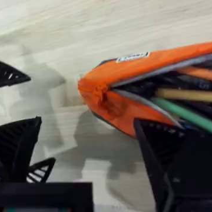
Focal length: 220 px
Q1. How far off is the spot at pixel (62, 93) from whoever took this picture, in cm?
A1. 32.4 cm.

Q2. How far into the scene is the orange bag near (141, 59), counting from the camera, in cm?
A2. Depth: 21.4 cm.

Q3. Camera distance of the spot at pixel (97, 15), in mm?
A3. Approximately 309 mm.

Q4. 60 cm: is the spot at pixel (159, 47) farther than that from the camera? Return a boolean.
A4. false

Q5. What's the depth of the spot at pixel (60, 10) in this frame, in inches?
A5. Roughly 13.0 in.

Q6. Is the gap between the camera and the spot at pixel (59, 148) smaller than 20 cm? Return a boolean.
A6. false

